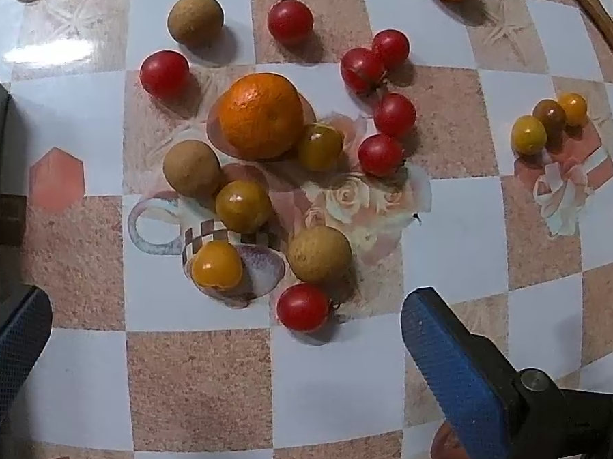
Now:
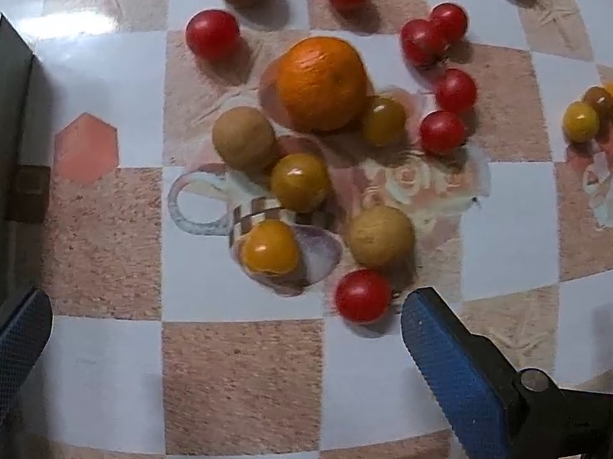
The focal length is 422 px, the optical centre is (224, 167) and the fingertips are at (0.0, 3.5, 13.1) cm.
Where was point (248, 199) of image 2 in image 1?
[198, 222]
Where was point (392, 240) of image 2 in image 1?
[327, 257]
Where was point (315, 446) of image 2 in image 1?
[269, 444]
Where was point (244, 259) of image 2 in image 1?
[193, 276]
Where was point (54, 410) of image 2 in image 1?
[35, 412]
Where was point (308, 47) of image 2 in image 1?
[245, 85]
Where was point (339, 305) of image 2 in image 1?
[282, 316]
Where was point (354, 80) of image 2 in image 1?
[288, 113]
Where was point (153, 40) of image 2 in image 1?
[114, 80]
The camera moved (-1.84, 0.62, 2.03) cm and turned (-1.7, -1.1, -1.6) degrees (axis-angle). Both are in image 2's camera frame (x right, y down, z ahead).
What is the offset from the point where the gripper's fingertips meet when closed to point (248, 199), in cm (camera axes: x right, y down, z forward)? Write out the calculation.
Match in image 1: (198, 222)
Lens distortion: small
Without the rotation = (198, 222) rotated by (1.7, 1.1, 1.6) degrees = (205, 209)
Parallax in x = 205 - 248 = -43 px
Pixels from centre = 205 - 224 = -19 px
Depth = (focal length · move right - pixels from centre · move ahead) / parallax = (422 · (-1.84) - (-19) · 2.03) / (-43) = (-776.48 - (-38.57)) / (-43) = -737.91 / (-43) = 17.2 cm
Right of the camera = (x - centre x) · depth / focal length = (248 - 224) · 17.2 / 422 = 1.0 cm
Down from the camera = (y - centre y) · depth / focal length = (199 - 167) · 17.2 / 422 = 1.3 cm
Offset = (right, down, depth) - fingertips = (1.0, 1.3, 17.2) - (0.0, 3.5, 13.1) = (1.0, -2.2, 4.1) cm
Between the fingers? no
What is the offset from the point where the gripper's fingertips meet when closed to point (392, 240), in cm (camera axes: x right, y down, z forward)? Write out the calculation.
Match in image 1: (327, 257)
Lens distortion: too large to triangulate
Depth by eye ≈ 14.6 cm
Right of the camera ≈ 6.3 cm
Down from the camera ≈ 2.7 cm
Offset = (right, down, depth) - fingertips = (6.3, 2.7, 14.6) - (0.0, 3.5, 13.1) = (6.3, -0.8, 1.5) cm
Between the fingers? no
